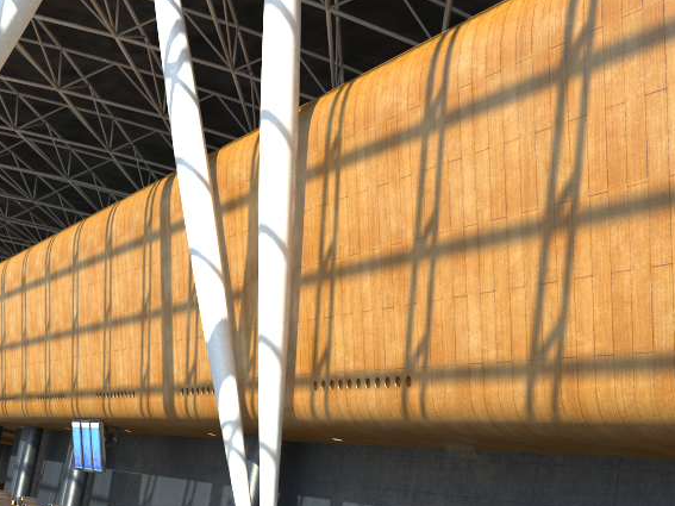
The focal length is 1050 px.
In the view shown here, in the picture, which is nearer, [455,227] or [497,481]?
[455,227]

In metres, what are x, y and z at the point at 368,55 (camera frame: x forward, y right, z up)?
(39.00, 1.17, 6.91)

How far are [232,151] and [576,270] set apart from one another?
962 centimetres

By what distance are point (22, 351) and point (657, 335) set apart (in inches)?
1025

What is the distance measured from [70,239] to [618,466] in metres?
18.9

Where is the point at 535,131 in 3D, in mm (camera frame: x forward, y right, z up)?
(12170, 2255, 1373)

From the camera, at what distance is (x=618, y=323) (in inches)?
426

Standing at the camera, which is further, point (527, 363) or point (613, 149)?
point (527, 363)

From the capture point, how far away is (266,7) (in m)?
16.6

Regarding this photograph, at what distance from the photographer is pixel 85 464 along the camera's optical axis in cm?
2782

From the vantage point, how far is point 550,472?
14.0m

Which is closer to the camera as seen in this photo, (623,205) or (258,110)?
(623,205)

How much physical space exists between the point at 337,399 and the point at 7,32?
21.9ft

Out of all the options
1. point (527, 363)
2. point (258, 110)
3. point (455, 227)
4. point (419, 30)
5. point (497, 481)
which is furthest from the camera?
point (258, 110)

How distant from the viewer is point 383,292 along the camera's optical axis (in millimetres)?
14898

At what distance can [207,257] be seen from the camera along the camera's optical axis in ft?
62.8

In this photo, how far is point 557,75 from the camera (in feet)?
38.9

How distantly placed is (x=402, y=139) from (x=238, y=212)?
5375 millimetres

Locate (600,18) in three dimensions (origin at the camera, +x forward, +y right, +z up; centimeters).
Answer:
(1132, 277, 244)

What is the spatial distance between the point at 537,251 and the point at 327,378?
5.25 metres

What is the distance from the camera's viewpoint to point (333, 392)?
52.8ft

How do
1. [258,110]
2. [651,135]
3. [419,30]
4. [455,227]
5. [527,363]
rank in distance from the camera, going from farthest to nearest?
1. [258,110]
2. [419,30]
3. [455,227]
4. [527,363]
5. [651,135]

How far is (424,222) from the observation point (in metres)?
14.1
